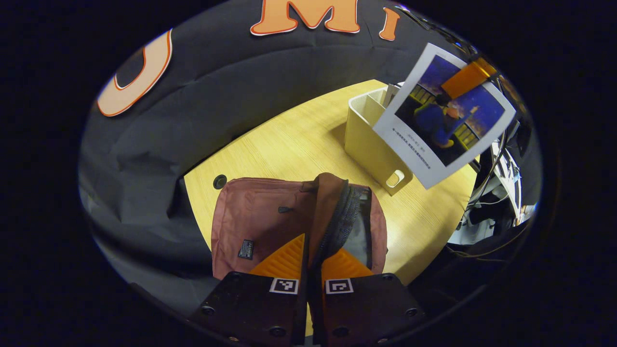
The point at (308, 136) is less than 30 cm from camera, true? no
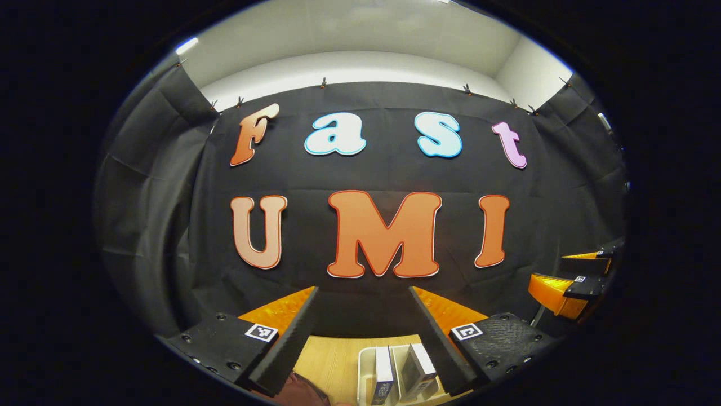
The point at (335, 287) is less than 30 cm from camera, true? no
